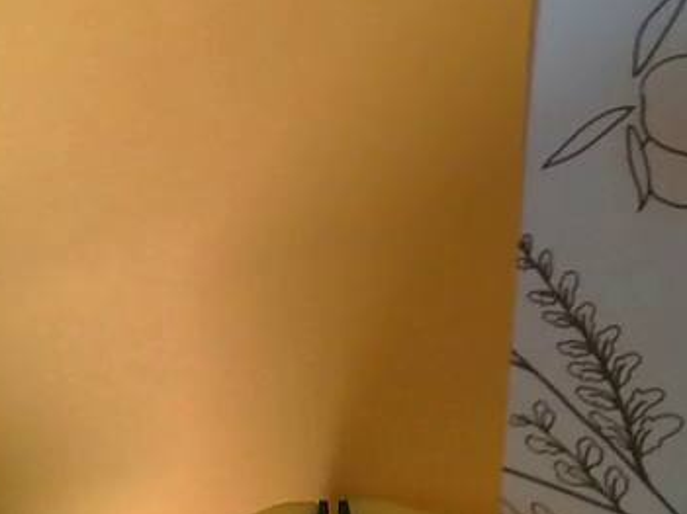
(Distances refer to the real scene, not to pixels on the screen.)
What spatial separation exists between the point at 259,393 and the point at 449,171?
0.037 meters

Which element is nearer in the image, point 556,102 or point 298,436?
point 556,102

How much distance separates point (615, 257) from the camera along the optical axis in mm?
73

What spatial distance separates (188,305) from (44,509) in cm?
4.2

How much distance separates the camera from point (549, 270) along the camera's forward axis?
7.7 centimetres

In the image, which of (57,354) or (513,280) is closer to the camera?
(513,280)

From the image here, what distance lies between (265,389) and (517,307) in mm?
32

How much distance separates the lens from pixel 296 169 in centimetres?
8.2

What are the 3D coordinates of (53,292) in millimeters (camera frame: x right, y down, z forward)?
(-37, 5, 97)

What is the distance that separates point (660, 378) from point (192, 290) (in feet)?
0.171

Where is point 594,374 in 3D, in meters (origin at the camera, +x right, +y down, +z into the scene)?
(0.025, 0.012, 0.078)

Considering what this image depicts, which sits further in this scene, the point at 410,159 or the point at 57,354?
the point at 57,354

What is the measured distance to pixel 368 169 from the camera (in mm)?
79

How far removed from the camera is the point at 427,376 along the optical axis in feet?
0.280

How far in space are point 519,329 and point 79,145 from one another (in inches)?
2.15

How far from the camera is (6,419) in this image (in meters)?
0.105

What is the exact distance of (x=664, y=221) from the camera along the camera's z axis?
7.0 centimetres

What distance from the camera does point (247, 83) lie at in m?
0.081

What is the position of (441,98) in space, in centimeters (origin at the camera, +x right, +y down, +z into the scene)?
(0.9, -1.5, 7.5)

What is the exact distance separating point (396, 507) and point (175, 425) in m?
0.031

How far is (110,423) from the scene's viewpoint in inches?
4.00
